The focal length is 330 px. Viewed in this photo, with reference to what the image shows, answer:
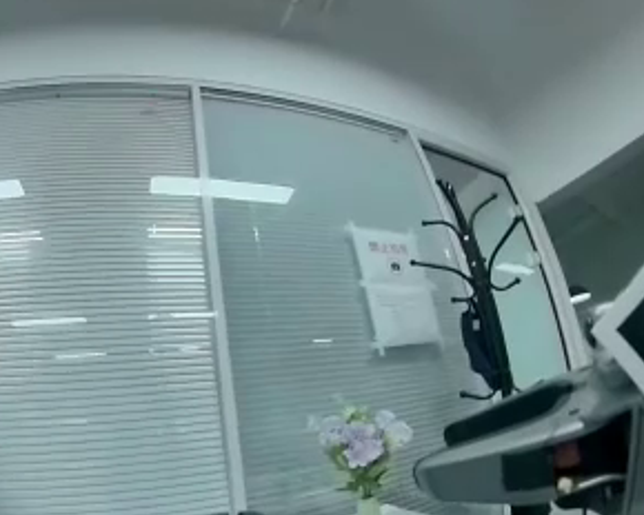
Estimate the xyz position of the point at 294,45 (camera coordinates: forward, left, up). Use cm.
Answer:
(166.6, 9.0, 107.7)

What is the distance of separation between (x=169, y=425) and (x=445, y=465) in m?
0.755

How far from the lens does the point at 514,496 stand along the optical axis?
12.5cm

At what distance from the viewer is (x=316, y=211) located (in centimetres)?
121.4

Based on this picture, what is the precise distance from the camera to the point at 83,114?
38.55 inches

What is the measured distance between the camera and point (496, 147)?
225.8 centimetres

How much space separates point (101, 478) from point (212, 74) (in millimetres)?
1485

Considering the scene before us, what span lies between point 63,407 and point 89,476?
0.185m

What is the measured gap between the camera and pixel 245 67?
1.414 m

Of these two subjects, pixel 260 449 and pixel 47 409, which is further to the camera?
pixel 260 449

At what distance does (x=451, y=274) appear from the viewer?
1.433 m

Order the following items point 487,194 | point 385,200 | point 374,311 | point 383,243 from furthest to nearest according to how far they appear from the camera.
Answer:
point 487,194
point 385,200
point 383,243
point 374,311

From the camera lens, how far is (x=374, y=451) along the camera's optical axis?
56.0cm

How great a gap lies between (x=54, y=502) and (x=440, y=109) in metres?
2.519

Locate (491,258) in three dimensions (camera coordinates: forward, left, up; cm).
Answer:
(104.8, -52.1, 1.4)

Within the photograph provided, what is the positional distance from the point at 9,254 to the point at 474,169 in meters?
2.240

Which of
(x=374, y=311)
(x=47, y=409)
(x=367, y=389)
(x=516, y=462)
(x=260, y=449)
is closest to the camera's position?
(x=516, y=462)

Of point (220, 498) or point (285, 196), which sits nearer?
point (220, 498)

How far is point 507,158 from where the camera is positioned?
89.86 inches

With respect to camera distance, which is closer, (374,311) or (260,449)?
(260,449)

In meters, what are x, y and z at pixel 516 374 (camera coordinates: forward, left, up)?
(1.507, -0.950, -0.495)

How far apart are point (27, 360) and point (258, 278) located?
681 millimetres

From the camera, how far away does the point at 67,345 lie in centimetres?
64.6
